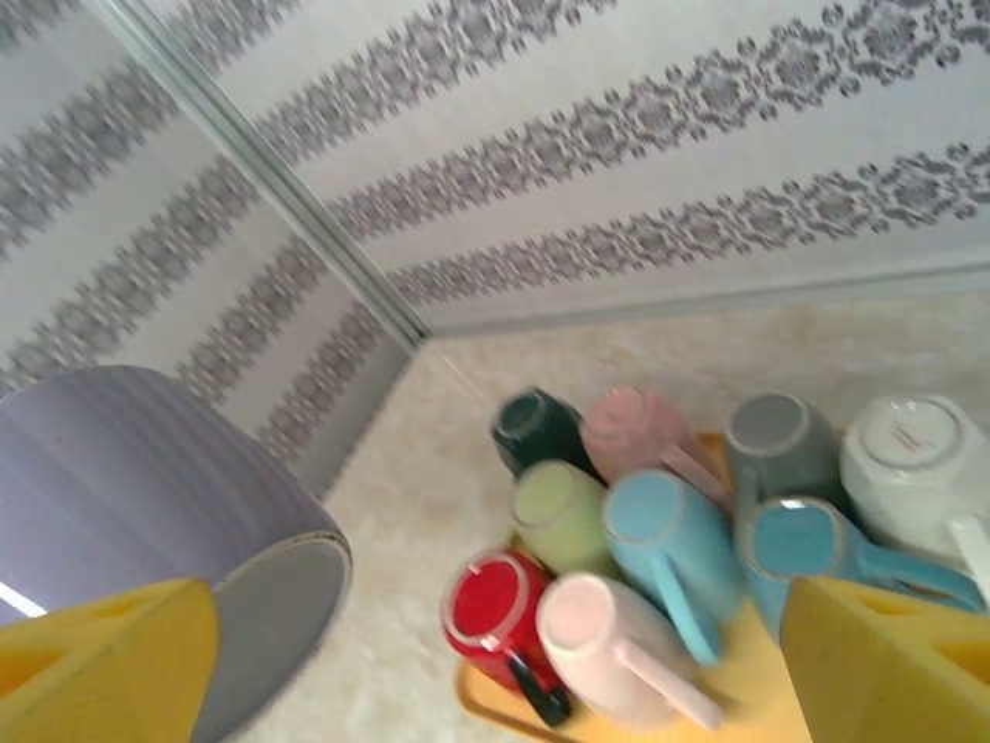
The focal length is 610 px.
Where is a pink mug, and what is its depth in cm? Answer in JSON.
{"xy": [613, 649], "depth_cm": 35.4}
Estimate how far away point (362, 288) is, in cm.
93.1
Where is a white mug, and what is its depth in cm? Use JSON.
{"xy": [916, 455], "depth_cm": 31.5}
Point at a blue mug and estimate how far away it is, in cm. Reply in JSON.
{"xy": [669, 534], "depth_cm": 37.7}
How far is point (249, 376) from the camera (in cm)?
81.1
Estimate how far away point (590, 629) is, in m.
0.362
